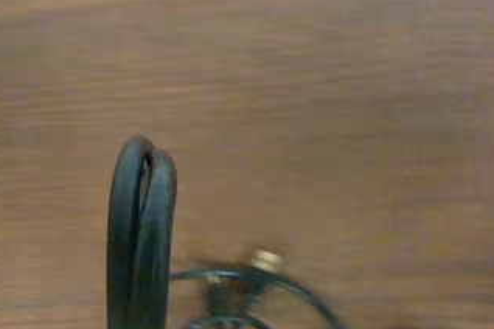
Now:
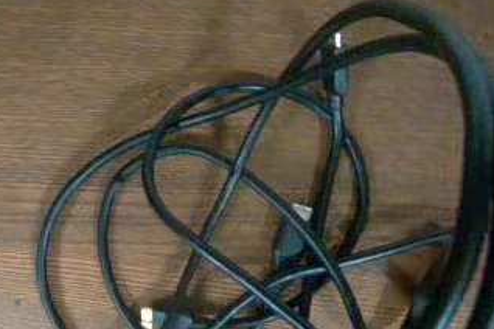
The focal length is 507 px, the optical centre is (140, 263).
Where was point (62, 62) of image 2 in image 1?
[77, 217]
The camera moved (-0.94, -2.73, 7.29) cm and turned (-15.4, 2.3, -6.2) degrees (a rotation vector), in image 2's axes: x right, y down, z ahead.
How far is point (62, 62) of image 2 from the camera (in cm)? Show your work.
Same point in image 1: (77, 217)
Lens distortion: small
Without the rotation = (77, 217) rotated by (15.4, -2.3, 6.2) degrees = (65, 64)
Disparity in x = 65 - 62 = 3 px, too small to triangulate
Depth by eye ≈ 26.9 cm
